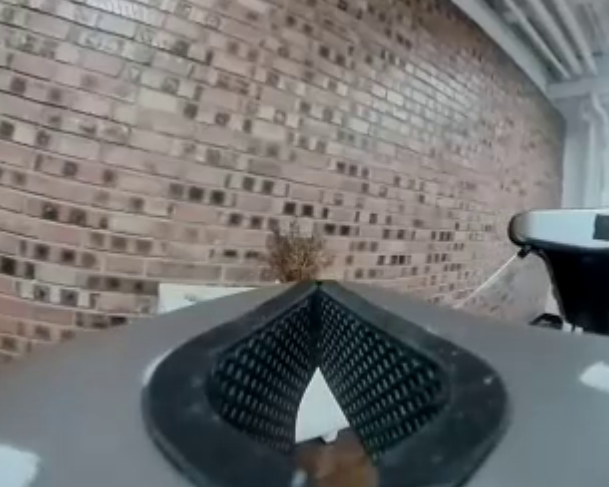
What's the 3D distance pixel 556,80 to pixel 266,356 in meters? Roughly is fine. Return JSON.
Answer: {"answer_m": 3.7}
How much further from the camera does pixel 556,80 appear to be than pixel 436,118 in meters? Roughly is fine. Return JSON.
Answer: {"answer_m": 0.8}
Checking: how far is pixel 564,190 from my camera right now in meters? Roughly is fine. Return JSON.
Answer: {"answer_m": 2.9}
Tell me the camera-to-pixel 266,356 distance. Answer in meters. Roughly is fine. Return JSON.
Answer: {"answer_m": 0.1}
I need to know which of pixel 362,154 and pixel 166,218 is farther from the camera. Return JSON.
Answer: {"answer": "pixel 362,154"}
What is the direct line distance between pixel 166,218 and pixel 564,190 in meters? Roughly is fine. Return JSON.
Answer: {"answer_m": 4.0}
